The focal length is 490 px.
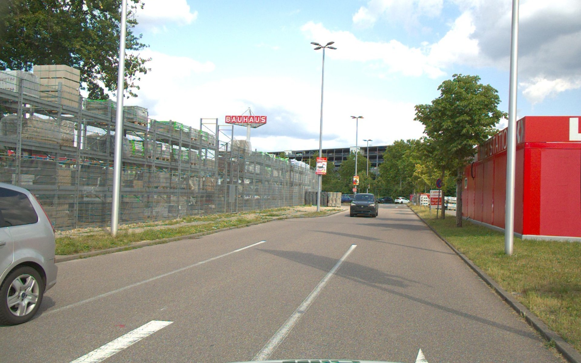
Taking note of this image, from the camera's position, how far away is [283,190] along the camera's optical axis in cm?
4466

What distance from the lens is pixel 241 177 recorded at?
32276mm

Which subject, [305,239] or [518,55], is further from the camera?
[305,239]

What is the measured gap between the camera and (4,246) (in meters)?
5.12

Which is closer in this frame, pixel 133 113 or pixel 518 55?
pixel 518 55

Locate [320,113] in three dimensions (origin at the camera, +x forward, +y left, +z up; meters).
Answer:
(37.49, -1.96, 4.78)

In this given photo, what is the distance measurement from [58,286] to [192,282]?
2.52m

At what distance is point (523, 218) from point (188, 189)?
15260 mm

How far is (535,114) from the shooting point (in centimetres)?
1477

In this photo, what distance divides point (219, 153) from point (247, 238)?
12.6 m

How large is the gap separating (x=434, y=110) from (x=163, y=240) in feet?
44.2

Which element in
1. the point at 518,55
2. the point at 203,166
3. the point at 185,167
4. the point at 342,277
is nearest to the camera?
the point at 342,277

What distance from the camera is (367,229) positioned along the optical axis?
2173 cm

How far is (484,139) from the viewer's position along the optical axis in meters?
20.5

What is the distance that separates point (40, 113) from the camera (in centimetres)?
1653

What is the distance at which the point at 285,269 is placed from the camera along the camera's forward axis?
982 cm

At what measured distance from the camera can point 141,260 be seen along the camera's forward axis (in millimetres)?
10812

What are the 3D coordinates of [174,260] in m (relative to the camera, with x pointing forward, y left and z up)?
(10.91, 2.70, -1.75)

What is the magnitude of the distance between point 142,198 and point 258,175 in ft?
55.1

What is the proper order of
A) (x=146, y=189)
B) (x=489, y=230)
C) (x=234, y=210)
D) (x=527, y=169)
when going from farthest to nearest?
(x=234, y=210) > (x=146, y=189) > (x=489, y=230) > (x=527, y=169)

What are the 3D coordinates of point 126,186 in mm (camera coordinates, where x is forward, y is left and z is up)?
(18709, 6453, -304)

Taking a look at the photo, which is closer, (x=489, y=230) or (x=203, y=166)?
(x=489, y=230)

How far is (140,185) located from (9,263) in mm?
15754
